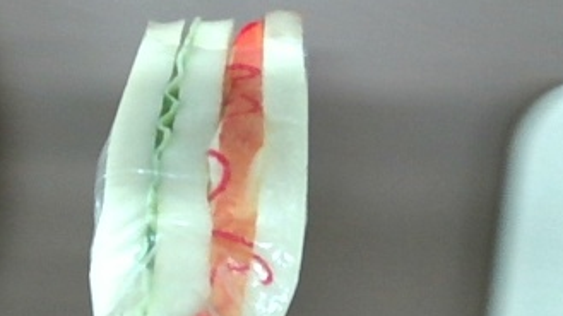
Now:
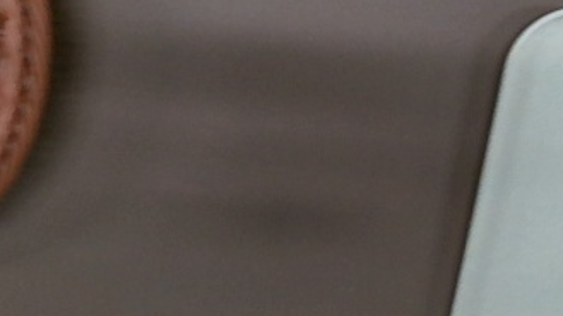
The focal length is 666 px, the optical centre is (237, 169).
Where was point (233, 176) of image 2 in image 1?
hidden
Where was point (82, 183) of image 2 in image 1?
out of view
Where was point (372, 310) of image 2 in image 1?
out of view
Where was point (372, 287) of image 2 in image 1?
out of view
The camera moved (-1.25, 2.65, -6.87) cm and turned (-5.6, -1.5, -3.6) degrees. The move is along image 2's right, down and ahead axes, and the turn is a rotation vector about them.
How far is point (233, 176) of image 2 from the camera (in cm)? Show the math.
Match in image 1: hidden, so can't triangulate
Depth ≈ 39.5 cm
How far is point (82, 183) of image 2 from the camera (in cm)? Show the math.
Match in image 1: out of view, so can't triangulate
Depth ≈ 40.4 cm
